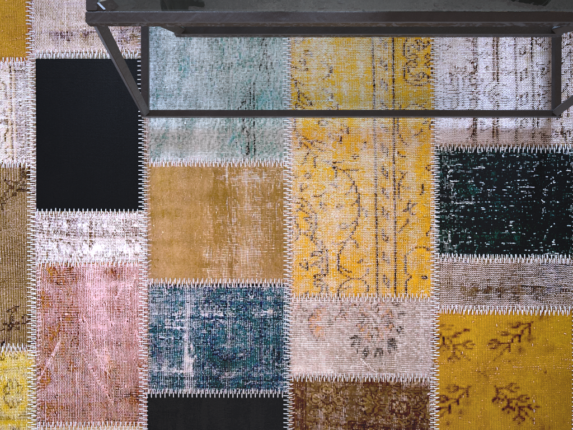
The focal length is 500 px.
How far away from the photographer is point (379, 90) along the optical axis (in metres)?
1.02

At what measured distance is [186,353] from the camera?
102 cm

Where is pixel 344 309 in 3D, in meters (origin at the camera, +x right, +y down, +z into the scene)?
(0.12, 0.19, 1.02)

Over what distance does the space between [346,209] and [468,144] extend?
0.93ft

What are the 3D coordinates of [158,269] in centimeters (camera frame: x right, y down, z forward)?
(-26, 11, 102)

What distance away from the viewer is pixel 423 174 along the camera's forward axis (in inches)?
40.2

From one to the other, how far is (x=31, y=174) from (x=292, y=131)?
544 mm

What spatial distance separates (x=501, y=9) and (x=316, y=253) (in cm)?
56

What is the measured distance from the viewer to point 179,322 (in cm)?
102

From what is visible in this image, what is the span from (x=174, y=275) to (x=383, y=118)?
536mm

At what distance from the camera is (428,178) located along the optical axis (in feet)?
3.34

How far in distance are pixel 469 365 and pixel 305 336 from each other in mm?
344

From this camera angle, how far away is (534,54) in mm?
1018

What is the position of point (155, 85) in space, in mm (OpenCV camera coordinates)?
(-269, -271, 1018)

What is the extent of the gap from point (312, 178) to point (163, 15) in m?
0.48

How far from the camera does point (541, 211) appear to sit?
1019mm

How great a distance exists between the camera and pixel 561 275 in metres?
1.02

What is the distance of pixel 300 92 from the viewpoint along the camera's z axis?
1.02m
